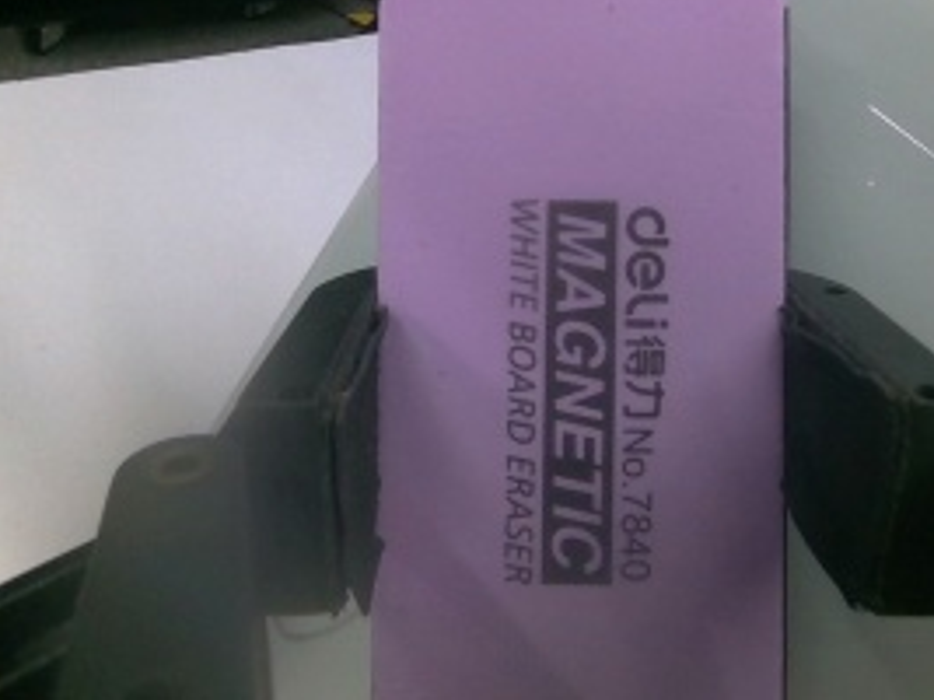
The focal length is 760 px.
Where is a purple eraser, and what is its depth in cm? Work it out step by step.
Location: (582, 110)
Edges: (388, 319), (773, 322)
Size in pixels = √((773 − 388)² + (322 − 319)²) = 385 px
Actual size ≈ 4.0 cm
Distance = focal length × actual size ÷ size in pixels = 760 × 4.0 ÷ 385 = 7.9 cm
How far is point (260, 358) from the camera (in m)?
0.335
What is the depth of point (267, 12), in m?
1.434
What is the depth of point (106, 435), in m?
0.295
